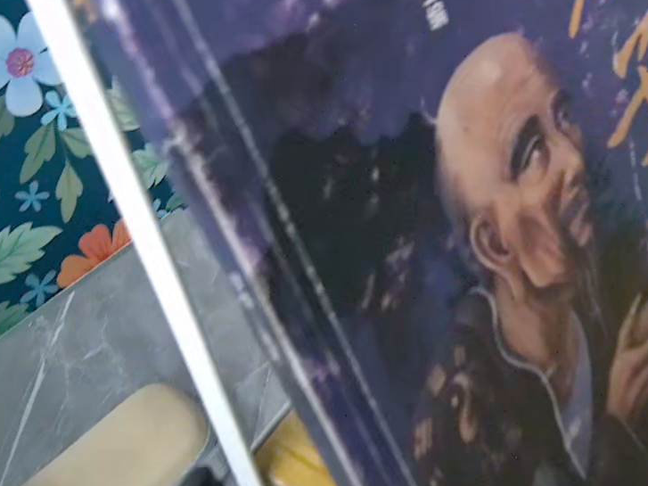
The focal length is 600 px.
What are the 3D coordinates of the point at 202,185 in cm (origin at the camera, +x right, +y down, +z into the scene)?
(-1.6, -0.8, 8.4)

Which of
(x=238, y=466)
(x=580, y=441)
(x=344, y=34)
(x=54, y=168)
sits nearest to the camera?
(x=344, y=34)

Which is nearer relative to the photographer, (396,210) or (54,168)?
(396,210)

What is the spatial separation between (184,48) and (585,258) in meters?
0.11

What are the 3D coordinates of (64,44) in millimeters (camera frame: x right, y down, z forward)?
(-46, -34, 108)

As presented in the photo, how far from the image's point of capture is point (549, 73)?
127 millimetres

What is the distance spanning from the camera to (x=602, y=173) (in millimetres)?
142

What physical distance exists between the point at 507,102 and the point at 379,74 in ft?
0.11

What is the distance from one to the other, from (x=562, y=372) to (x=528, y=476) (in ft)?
0.07

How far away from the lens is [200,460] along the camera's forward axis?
1.325 ft

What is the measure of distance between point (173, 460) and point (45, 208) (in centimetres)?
33.3

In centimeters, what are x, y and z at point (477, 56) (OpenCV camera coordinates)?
(3.1, -3.5, 11.4)

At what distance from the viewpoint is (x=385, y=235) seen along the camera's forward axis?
0.10 metres

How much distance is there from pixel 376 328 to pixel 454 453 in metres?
0.03

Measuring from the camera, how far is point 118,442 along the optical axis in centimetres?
40.8

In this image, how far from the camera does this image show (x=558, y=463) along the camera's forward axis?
14.0 centimetres

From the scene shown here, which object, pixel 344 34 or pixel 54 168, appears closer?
pixel 344 34

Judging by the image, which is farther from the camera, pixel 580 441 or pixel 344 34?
pixel 580 441

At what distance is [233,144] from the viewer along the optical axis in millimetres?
86

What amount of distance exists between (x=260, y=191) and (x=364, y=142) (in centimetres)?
2.2

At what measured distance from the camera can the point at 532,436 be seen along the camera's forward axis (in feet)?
0.44

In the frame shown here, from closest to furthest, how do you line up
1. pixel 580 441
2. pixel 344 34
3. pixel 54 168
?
pixel 344 34, pixel 580 441, pixel 54 168

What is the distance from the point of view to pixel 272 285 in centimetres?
9.1
